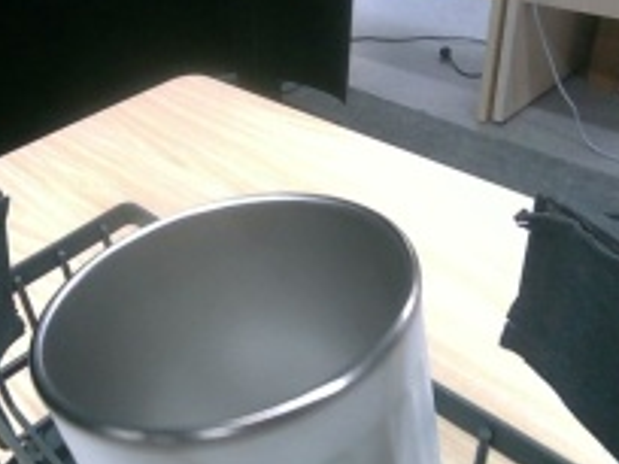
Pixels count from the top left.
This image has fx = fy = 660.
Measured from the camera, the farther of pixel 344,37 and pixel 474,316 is pixel 344,37.
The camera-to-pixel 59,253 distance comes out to 9 inches.
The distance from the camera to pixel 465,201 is 17 inches.
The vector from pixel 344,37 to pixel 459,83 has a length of 25 inches.
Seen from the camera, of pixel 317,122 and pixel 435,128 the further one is pixel 435,128.
